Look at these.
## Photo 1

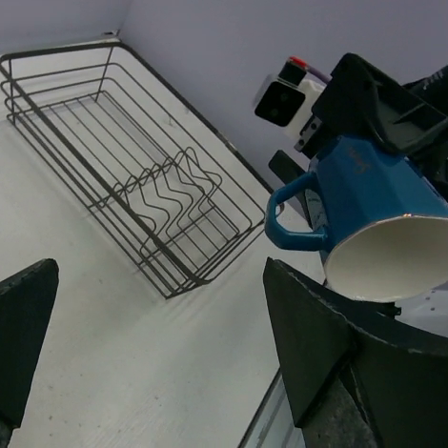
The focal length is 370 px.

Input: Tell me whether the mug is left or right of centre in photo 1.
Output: Right
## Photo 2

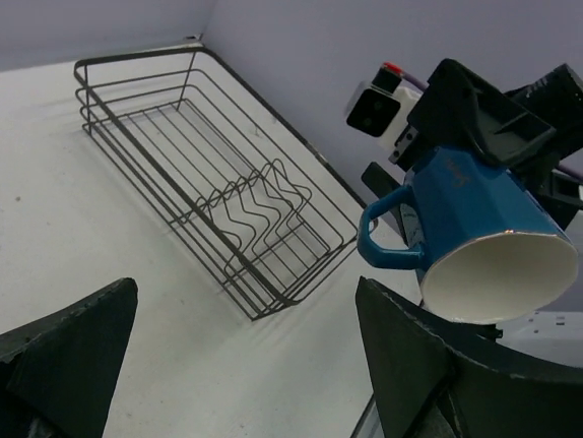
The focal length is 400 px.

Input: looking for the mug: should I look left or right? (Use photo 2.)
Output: Right
